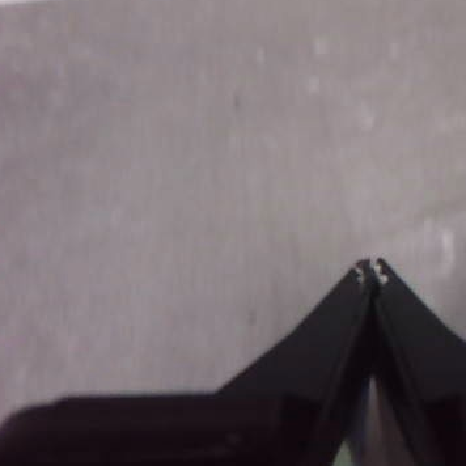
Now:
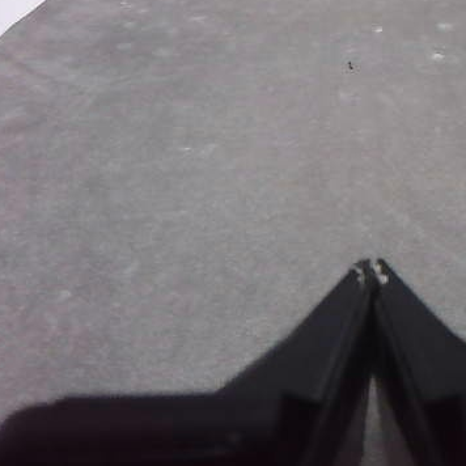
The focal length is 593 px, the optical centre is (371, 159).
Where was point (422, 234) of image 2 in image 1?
[302, 283]
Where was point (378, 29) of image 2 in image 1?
[261, 55]
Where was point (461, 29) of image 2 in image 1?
[334, 50]
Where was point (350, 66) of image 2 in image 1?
[236, 103]
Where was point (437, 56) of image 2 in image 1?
[314, 86]
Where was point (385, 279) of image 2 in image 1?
on the gripper
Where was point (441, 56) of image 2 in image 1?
[318, 86]
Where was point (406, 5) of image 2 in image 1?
[284, 22]
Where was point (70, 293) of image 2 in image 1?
[22, 375]
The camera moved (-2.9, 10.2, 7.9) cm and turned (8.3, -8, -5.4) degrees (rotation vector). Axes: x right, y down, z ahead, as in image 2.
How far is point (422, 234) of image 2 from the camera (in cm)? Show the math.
Match in image 1: (302, 283)
Lens distortion: small
Corrected for the turn = (302, 283) rotated by (-8.3, 8, 5.4) degrees = (368, 371)
Shift in y = 371 - 234 = 137 px
Pixels from centre = 371 - 159 = 212 px
Depth = (focal length · move down - pixels from centre · move ahead) / shift = (593 · 10.2 - 212 · 7.9) / 137 = (6048.6 - 1674.8) / 137 = 4373.8 / 137 = 31.9 cm
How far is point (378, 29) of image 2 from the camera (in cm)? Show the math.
Match in image 1: (261, 55)
Lens distortion: small
Corrected for the turn = (261, 55) rotated by (-8.3, 8, 5.4) degrees = (352, 137)
Shift in y = 137 - 29 = 108 px
Pixels from centre = 137 - 159 = -22 px
Depth = (focal length · move down - pixels from centre · move ahead) / shift = (593 · 10.2 - (-22) · 7.9) / 108 = (6048.6 - (-173.8)) / 108 = 6222.4 / 108 = 57.6 cm
